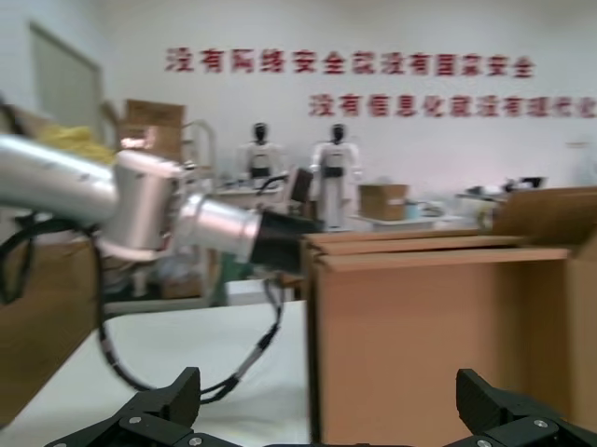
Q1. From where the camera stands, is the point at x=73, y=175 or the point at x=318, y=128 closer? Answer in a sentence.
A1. Between the point at x=73, y=175 and the point at x=318, y=128, the one more in the foreground is the point at x=73, y=175.

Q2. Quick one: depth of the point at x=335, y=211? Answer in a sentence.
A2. From where the picture was taken, the point at x=335, y=211 is about 399 cm away.

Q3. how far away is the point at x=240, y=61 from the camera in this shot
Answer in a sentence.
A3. From the viewpoint of this photo, the point at x=240, y=61 is 423 cm away.

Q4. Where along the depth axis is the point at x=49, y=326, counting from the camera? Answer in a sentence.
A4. In this image, the depth of the point at x=49, y=326 is roughly 145 cm.

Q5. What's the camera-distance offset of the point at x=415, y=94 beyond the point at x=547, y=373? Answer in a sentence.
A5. The depth gap between the point at x=547, y=373 and the farther point at x=415, y=94 is 422 cm.

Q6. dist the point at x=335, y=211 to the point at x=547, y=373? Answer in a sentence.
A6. The point at x=547, y=373 lies at a distance from the point at x=335, y=211 of about 372 cm.

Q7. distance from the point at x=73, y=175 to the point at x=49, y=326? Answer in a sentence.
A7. From the point at x=73, y=175 to the point at x=49, y=326 it is 138 cm.

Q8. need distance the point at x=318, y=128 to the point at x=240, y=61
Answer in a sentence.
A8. distance from the point at x=318, y=128 to the point at x=240, y=61 is roughly 119 cm

